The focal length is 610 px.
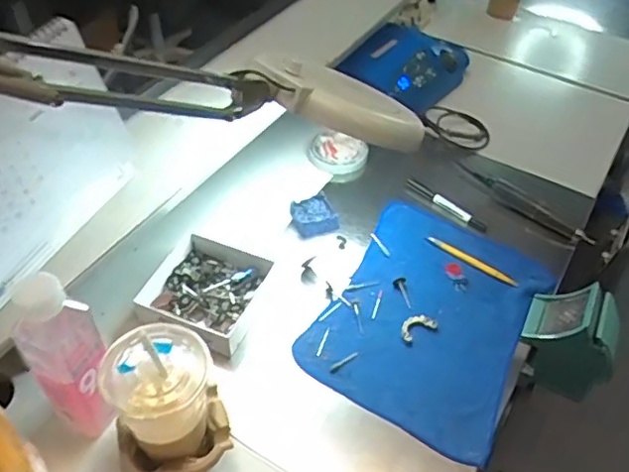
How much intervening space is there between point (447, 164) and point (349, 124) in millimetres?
362

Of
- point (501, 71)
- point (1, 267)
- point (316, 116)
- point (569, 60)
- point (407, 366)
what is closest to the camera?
point (1, 267)

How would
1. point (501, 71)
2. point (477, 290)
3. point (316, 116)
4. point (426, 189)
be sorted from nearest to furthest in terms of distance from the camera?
point (316, 116)
point (477, 290)
point (426, 189)
point (501, 71)

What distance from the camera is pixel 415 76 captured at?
3.565 ft

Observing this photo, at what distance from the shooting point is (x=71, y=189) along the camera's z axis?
0.675 meters

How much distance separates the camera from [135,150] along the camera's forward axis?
73.0 centimetres

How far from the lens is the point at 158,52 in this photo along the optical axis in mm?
2565

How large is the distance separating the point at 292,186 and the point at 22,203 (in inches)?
19.79

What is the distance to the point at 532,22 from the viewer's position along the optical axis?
1.405 metres

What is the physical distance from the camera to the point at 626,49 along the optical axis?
140.0 centimetres

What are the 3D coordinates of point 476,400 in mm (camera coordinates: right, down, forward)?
(189, 191, 709)

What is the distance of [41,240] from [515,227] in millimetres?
666

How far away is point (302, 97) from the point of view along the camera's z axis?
641 mm

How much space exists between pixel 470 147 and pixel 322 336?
0.469 m

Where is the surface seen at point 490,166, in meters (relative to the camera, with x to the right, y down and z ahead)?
(0.284, -0.113, 0.980)

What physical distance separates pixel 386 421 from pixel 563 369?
0.806 feet

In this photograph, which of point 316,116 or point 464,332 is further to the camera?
point 464,332

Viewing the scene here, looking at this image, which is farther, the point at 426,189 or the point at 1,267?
the point at 426,189

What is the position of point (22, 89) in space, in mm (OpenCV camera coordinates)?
(-215, -108, 448)

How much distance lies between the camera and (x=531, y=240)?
36.91 inches

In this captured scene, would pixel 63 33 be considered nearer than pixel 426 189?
Yes

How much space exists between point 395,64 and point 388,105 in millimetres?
354

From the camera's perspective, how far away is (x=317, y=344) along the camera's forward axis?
2.450 ft
